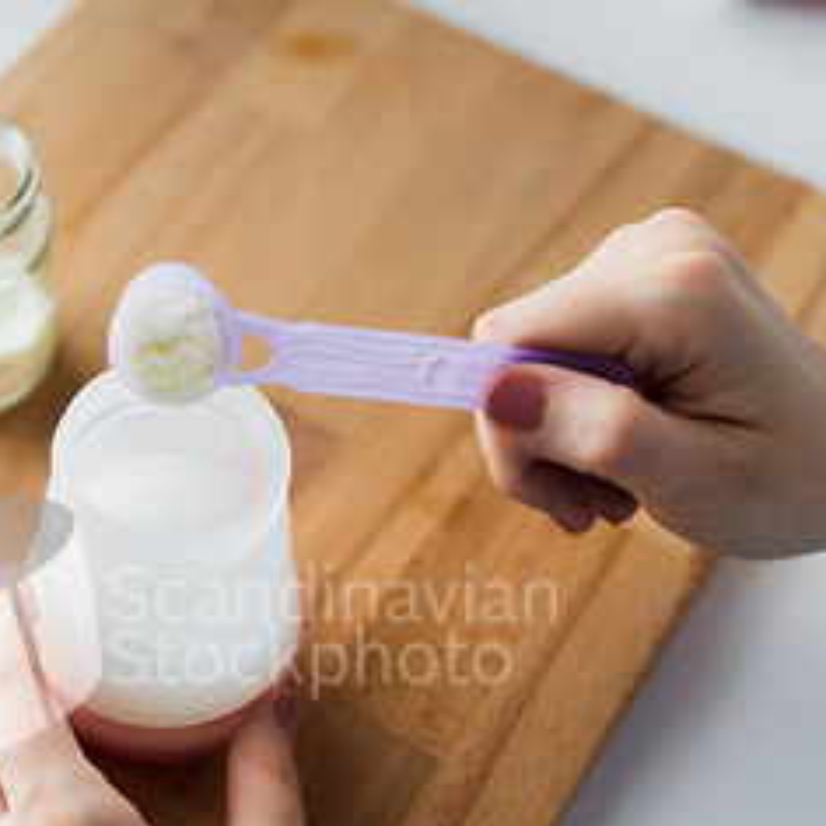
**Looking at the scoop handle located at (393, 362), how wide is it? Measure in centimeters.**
1.5 cm

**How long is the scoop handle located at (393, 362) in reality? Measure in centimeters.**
8.8 cm

